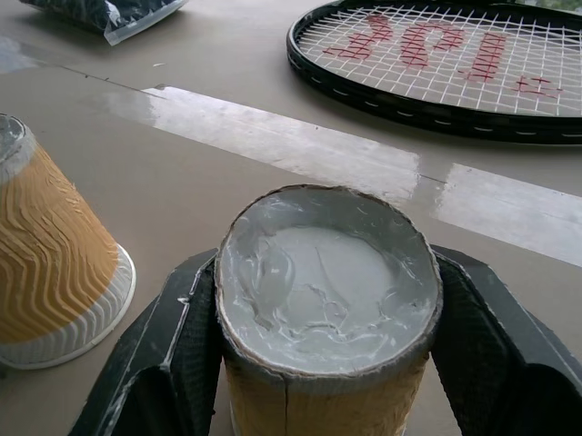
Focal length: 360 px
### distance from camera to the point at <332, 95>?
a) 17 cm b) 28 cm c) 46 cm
b

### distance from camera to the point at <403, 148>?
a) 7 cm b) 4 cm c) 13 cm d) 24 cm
d

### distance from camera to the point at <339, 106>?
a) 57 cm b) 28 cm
b

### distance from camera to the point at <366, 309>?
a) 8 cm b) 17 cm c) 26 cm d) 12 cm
a

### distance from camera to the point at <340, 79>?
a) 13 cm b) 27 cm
b

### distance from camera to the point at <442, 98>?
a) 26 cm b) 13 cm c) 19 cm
a

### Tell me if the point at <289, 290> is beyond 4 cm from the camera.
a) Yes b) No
a

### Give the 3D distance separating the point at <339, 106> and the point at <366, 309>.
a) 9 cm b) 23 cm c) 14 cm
b

